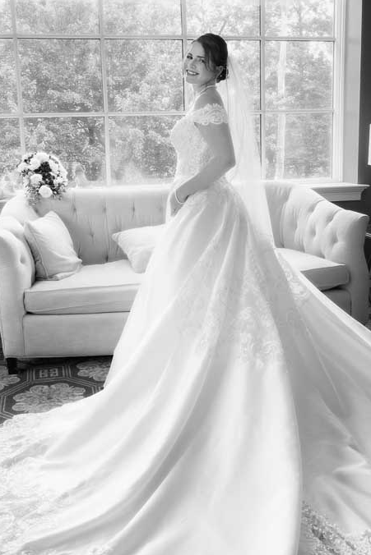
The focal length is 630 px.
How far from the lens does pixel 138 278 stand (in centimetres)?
393

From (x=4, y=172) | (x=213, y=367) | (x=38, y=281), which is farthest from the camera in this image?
(x=4, y=172)

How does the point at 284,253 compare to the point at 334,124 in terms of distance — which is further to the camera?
the point at 334,124

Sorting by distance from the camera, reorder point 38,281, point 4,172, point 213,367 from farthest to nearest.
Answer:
point 4,172, point 38,281, point 213,367

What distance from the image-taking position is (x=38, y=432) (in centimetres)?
285

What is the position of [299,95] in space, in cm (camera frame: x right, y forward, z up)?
(98, 536, 157)

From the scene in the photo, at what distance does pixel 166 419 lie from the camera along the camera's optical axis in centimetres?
218

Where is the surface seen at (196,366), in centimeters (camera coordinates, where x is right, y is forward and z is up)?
(4, 221, -32)

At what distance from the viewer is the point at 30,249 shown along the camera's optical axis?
4020 mm

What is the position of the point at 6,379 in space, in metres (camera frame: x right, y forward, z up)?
(-1.06, 3.74, -0.60)

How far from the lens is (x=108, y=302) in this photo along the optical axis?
379cm

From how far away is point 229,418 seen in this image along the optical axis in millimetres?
2097

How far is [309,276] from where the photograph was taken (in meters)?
3.97

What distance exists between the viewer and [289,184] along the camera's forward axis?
4.83 meters

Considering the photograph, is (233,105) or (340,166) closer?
(233,105)

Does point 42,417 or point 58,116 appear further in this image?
point 58,116

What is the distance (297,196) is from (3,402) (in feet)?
8.43

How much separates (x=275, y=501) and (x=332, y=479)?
0.93ft

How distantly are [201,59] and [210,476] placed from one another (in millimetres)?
1759

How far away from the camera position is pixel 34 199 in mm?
4428

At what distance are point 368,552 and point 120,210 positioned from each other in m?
3.27

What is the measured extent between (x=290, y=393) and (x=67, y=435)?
0.95 metres

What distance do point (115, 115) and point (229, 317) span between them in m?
3.18
